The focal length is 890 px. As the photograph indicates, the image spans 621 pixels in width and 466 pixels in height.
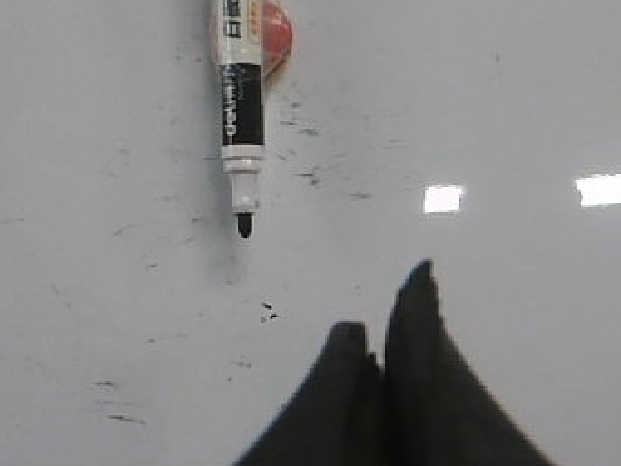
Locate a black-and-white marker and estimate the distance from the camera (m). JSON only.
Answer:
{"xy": [236, 22], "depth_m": 0.306}

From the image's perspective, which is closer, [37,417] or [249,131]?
[249,131]

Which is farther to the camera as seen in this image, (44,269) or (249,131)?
(44,269)

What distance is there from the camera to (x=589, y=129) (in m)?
0.32

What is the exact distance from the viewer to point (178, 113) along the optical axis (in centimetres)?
33.3

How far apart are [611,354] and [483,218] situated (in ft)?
0.22

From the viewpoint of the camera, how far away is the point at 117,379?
0.33 metres

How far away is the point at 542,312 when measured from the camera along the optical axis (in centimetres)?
31.8

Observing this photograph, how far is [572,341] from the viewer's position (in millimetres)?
317

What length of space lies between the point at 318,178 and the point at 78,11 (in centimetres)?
10.9

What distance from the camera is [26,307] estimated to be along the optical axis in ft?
1.09

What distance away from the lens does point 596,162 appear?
0.32 meters

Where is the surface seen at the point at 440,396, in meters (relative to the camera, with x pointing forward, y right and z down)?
(0.095, 0.014, 0.017)

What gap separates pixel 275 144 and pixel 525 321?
0.11 m

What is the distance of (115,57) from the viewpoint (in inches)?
13.20

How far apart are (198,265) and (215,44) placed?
8.0 cm

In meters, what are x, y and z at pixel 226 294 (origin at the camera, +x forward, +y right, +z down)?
(0.328, -0.030, 0.022)
